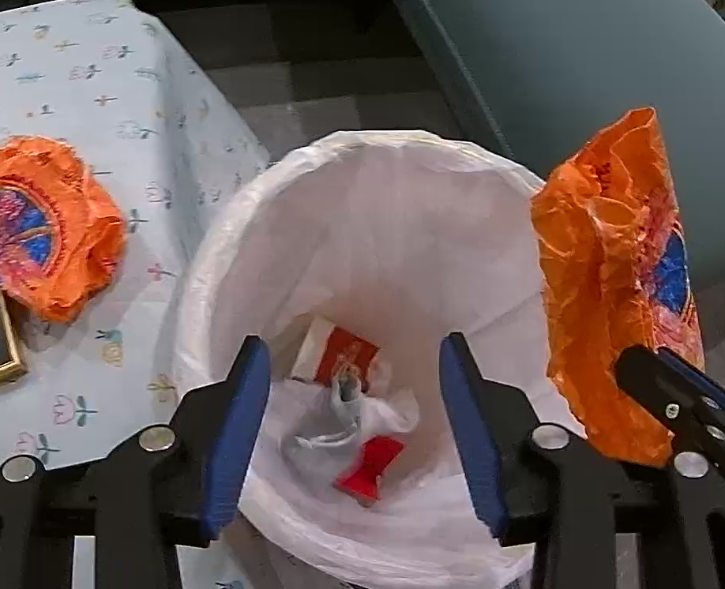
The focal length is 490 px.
In this image, the depth of the white-lined trash bin at (272, 211) is roughly 10.0 in.
The crumpled orange plastic bag at (604, 275) sits 6.1 in from the camera.
Between pixel (403, 74) and the red packet at (347, 354), the nearer to the camera turns out to be the red packet at (347, 354).
